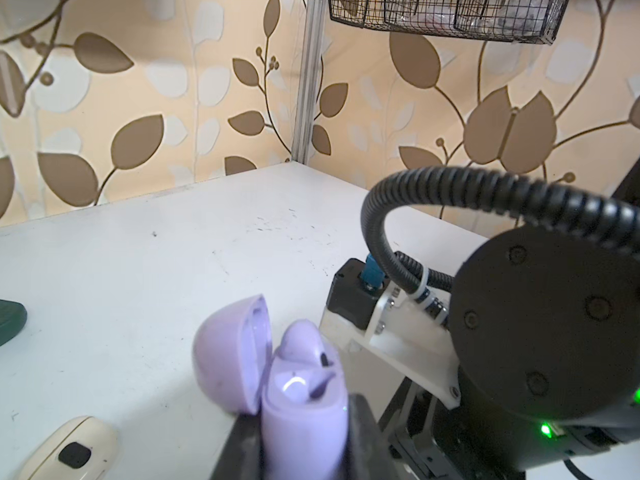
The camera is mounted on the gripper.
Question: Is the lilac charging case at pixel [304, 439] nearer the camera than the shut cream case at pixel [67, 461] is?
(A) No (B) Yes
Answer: B

